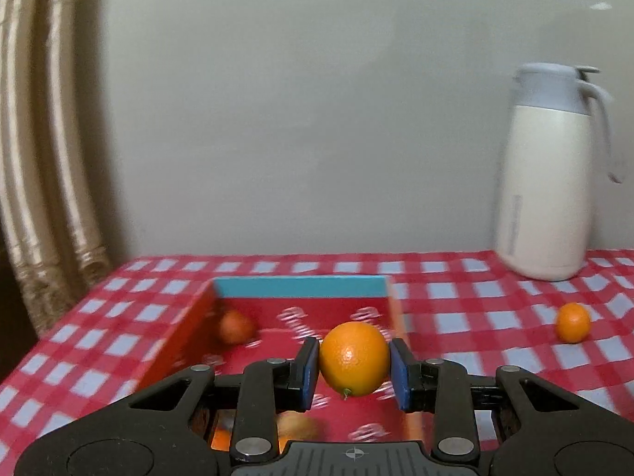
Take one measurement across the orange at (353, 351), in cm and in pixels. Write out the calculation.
Real span: about 3.2 cm
Edges: (351, 321), (357, 397)
Apparent span = sqrt((357 - 351)^2 + (397 - 321)^2) = 76 px
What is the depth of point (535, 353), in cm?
27.4
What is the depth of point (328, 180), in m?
0.494
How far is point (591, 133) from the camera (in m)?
0.309
